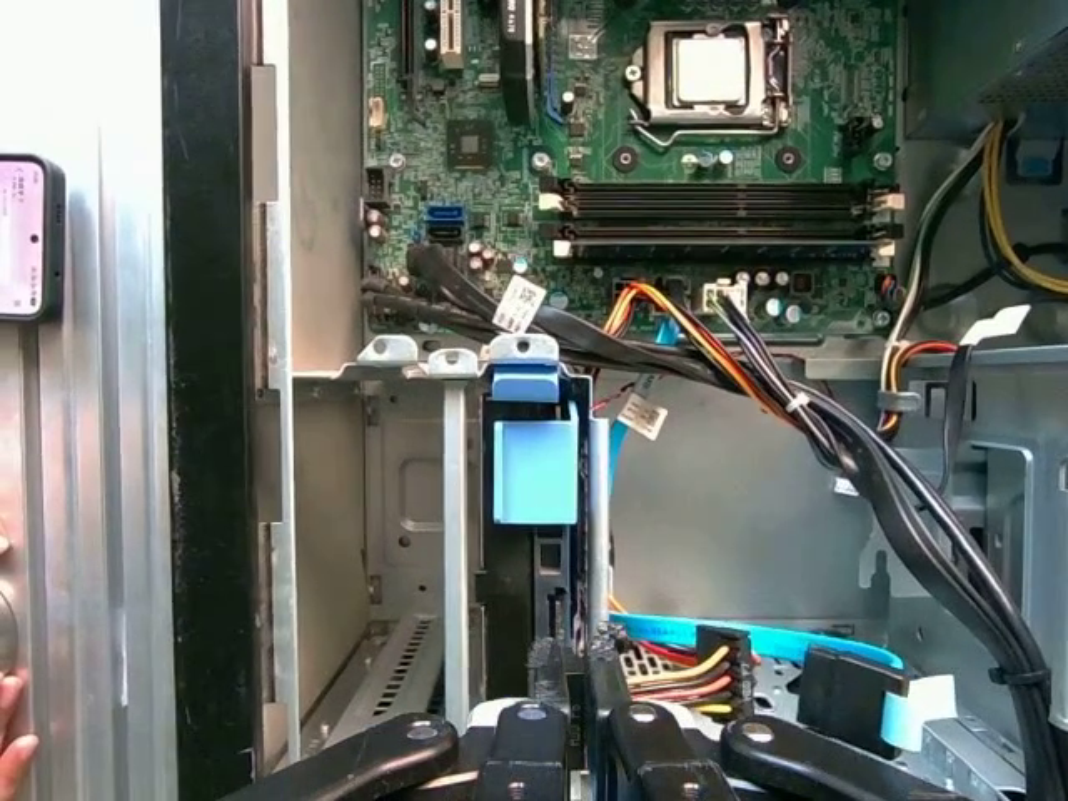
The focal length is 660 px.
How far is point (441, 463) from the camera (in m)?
0.324
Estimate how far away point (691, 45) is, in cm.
29.7
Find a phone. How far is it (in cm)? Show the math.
Location: (25, 234)
Endpoints: (32, 156), (32, 319)
Size in pixels = 319 - 156 = 163 px
Actual size ~ 7.7 cm
Distance = focal length * actual size / size in pixels = 660 * 7.7 / 163 = 31.2 cm
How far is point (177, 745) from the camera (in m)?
0.153
